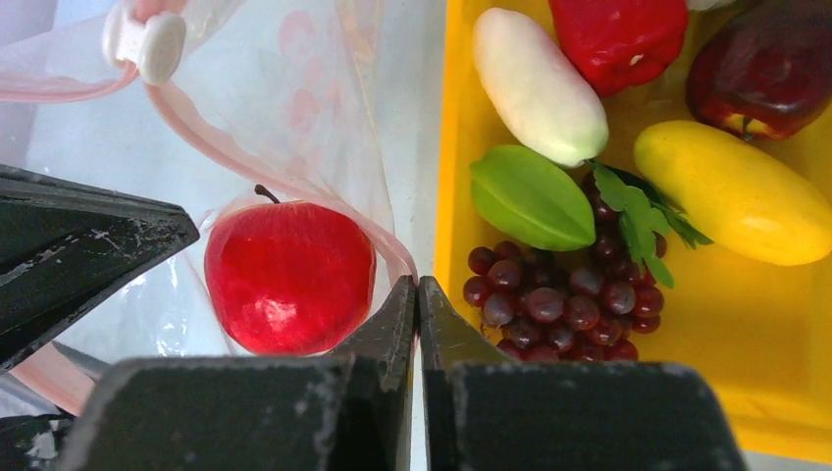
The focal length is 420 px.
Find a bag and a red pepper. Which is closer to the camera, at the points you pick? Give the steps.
Bag: at (252, 68), depth ≈ 42.2 cm
Red pepper: at (619, 34), depth ≈ 25.3 cm
Compare the depths: 25.3 < 42.2
Answer: red pepper
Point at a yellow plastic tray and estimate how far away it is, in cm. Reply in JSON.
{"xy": [747, 316], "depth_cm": 27.3}
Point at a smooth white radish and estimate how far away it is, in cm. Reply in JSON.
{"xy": [545, 98], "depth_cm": 27.2}
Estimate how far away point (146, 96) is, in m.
0.462
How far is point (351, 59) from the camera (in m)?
0.382
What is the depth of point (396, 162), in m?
0.362
